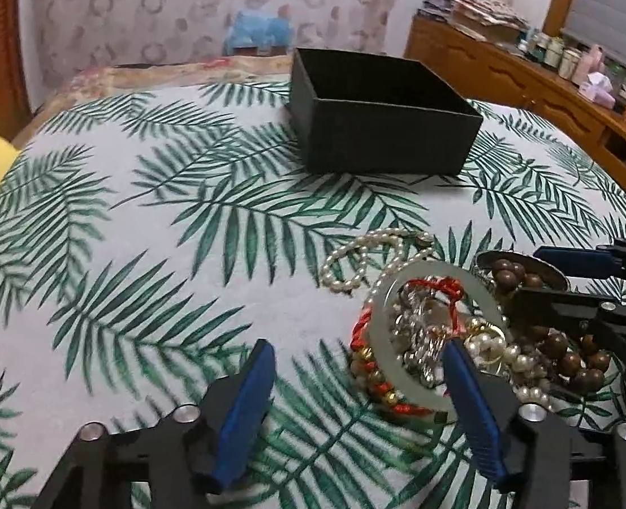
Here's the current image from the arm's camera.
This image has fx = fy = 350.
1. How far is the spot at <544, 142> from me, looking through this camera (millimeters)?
around 357 millimeters
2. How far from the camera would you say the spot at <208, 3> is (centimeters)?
around 153.6 centimeters
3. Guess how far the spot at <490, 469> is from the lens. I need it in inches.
around 2.4 inches
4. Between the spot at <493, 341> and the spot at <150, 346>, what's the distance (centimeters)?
around 15.8 centimeters
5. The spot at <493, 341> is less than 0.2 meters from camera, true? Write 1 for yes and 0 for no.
1
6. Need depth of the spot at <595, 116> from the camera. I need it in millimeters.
around 901 millimeters
